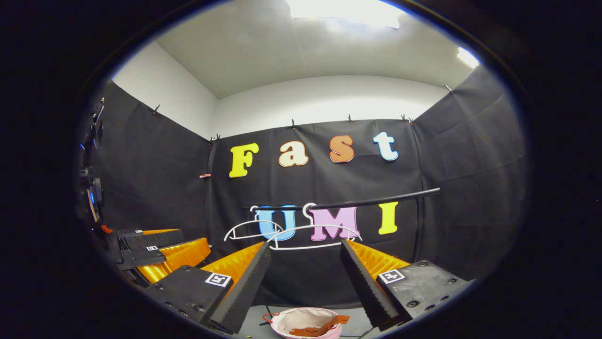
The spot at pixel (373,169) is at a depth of 41.0 inches.
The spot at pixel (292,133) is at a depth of 48.6 inches.
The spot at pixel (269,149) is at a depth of 47.3 inches.
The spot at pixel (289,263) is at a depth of 36.1 inches.
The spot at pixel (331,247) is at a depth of 36.0 inches.
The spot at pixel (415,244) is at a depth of 31.9 inches.
